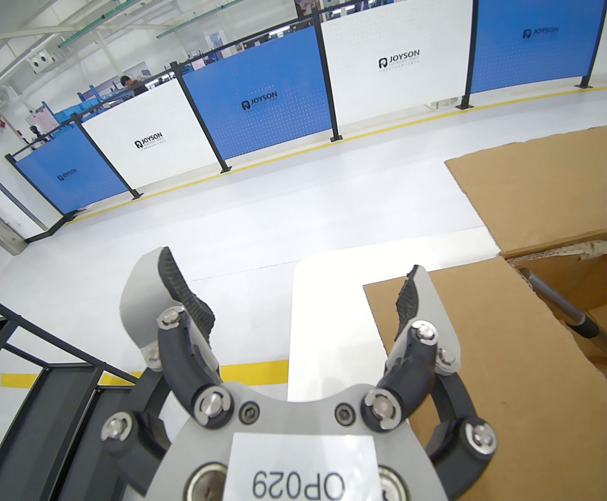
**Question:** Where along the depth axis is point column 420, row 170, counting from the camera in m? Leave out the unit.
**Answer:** 1.73

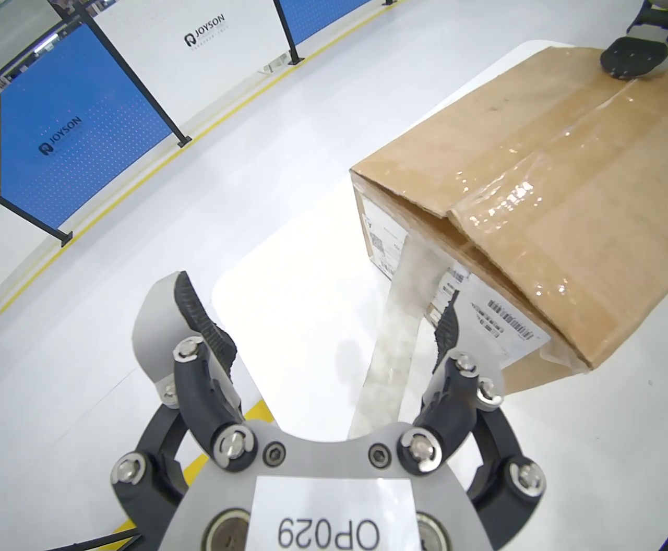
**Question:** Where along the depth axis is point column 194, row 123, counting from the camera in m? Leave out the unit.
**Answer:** 2.34

